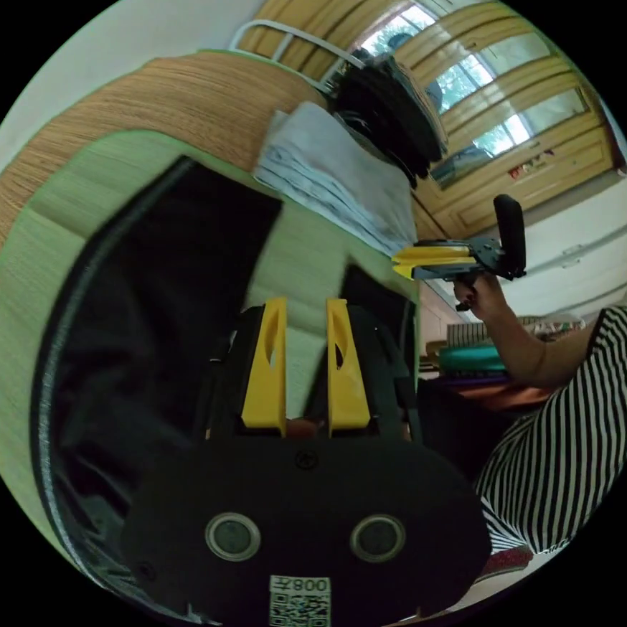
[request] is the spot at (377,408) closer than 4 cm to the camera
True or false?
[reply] False
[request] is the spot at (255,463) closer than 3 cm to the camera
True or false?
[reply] False
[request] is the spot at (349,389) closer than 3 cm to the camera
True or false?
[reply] False
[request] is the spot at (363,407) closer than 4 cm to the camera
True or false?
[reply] False
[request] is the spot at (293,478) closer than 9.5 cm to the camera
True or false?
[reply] True
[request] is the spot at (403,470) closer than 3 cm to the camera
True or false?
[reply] False
